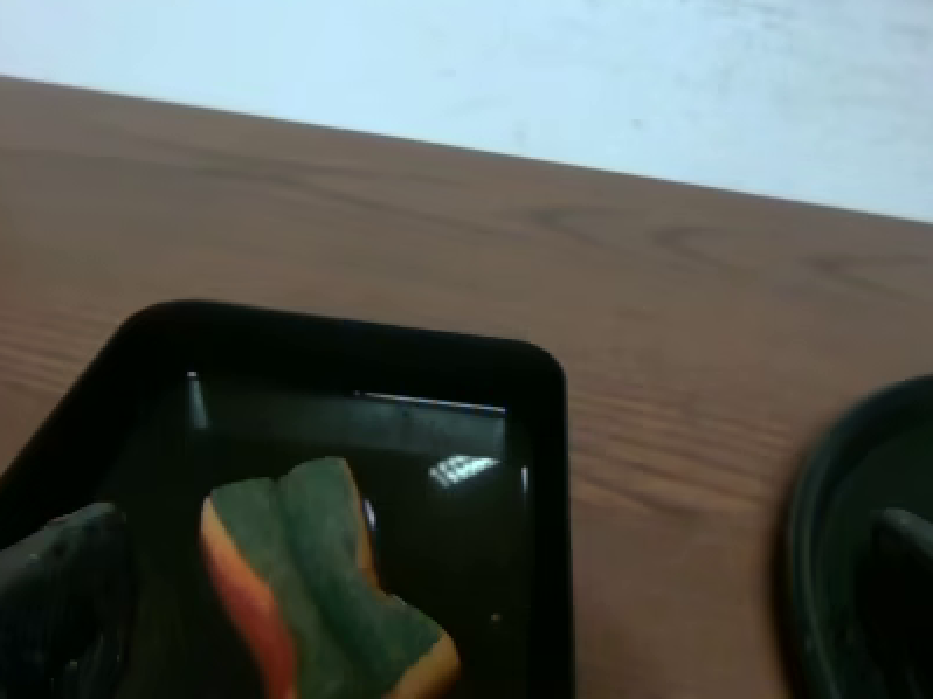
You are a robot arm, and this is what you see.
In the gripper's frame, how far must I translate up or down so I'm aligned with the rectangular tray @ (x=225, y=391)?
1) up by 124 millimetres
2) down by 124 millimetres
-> 2
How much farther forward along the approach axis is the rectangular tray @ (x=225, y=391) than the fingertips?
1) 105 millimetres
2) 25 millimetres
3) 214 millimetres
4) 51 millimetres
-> 3
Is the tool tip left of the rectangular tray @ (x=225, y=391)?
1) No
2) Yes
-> 1
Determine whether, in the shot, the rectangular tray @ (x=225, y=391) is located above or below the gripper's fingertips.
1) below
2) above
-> 2
